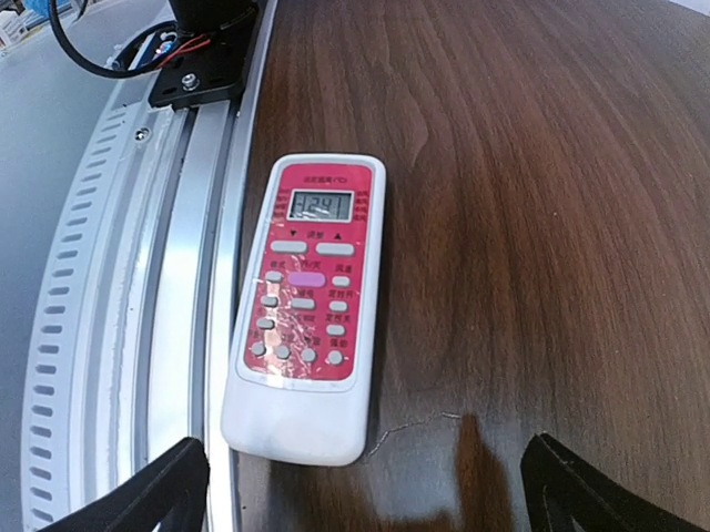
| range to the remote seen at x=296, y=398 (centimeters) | 13 |
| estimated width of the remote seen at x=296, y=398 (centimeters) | 5 |
